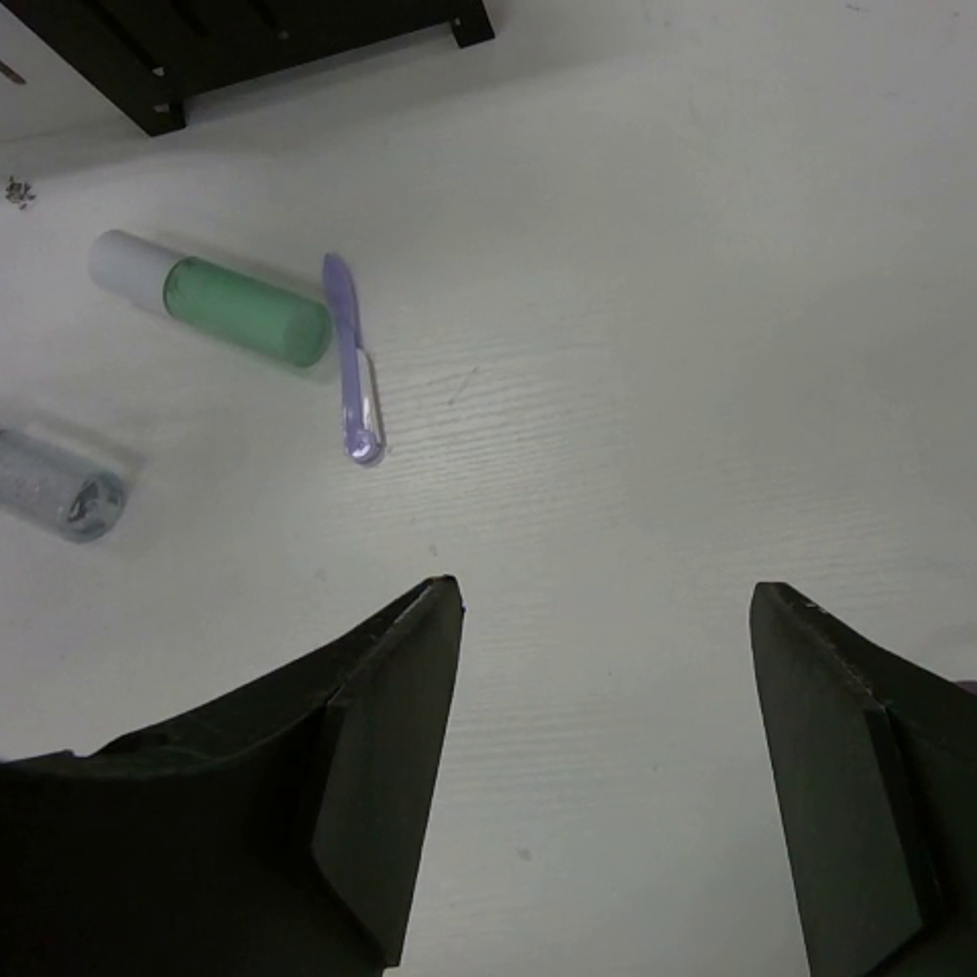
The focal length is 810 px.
Laterally, the green tube lies away from the gripper tips by 0.171m to the left.
The straight-line distance between the gripper tips and the purple stick is 0.260m.
In the gripper's forward direction, the gap from the tips to the green tube measures 0.212m.
